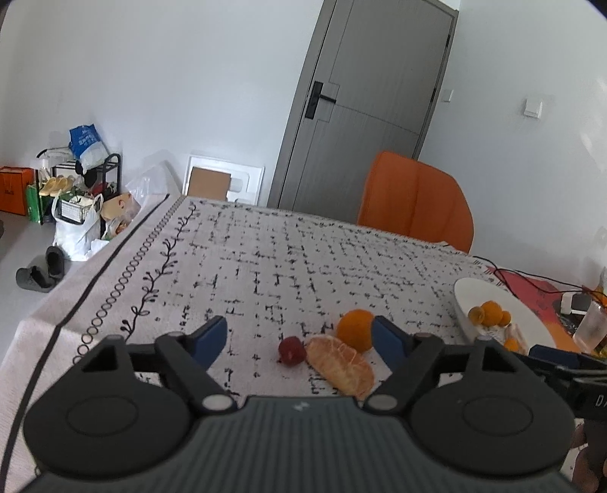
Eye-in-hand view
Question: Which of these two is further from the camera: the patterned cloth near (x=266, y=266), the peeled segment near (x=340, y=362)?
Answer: It's the patterned cloth.

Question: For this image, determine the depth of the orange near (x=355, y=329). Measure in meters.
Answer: About 0.246m from the camera.

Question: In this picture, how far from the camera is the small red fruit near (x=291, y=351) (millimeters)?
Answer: That's 220mm.

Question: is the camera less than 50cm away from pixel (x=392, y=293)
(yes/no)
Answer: yes

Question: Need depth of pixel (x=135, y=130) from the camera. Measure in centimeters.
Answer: It's 141.7cm away.

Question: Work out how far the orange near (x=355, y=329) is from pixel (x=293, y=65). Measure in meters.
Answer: I'd say 1.616m.

